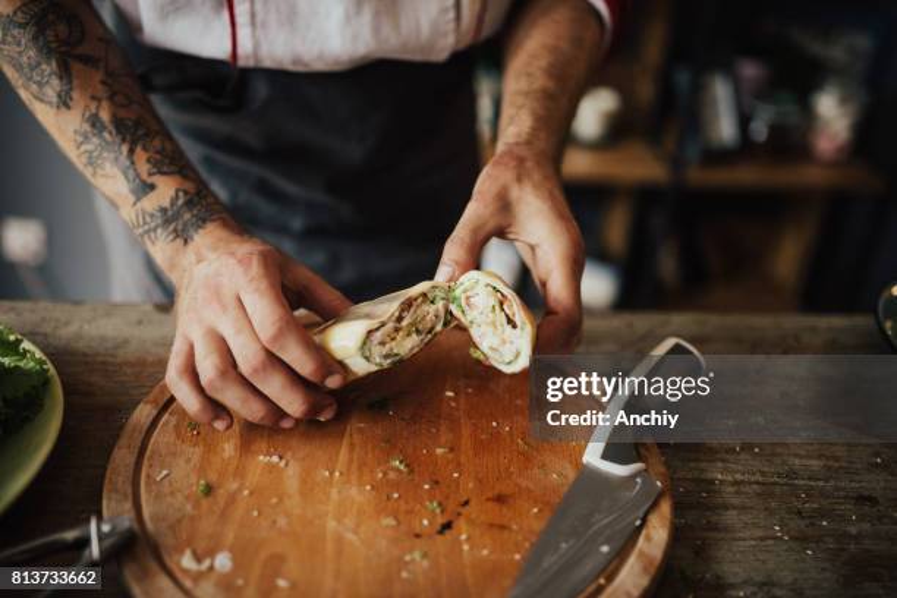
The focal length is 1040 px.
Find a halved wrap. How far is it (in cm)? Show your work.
Pixel: (386, 329)
Edge pixels: (329, 352), (447, 301)
Span in the image = sqrt((447 - 329)**2 + (352 - 301)**2) = 129 px
True span ~ 10.1 cm
Depth = focal length * true span / span in the image = 1040 * 10.1 / 129 = 81.4 cm
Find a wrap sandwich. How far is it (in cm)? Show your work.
Pixel: (427, 320)
Edge pixels: (315, 337), (529, 314)
Span in the image = sqrt((529 - 315)**2 + (337 - 314)**2) = 215 px
True span ~ 16.9 cm
Depth = focal length * true span / span in the image = 1040 * 16.9 / 215 = 81.7 cm
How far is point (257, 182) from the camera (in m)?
0.985
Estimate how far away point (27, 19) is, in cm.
82.1
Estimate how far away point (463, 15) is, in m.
0.924
